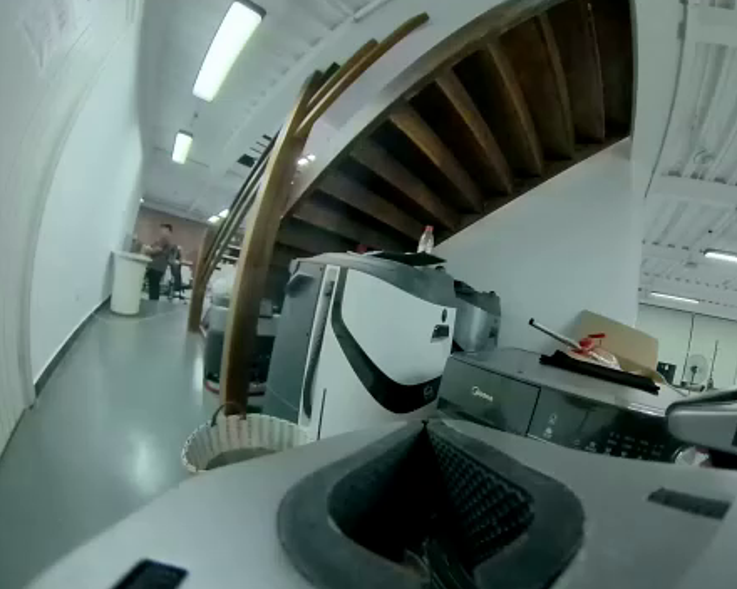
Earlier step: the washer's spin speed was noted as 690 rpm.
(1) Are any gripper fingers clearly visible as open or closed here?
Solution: No, can't tell
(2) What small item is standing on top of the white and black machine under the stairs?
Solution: Bottle
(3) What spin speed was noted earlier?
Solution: 690 rpm
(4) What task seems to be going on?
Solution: No task is clear, but the camera is looking over a row of appliances and a basket near a staircase.
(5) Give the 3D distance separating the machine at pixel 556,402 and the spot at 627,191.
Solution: 1.91 meters
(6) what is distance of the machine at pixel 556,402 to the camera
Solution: 0.33 meters
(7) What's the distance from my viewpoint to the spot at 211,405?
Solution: 1.47 meters
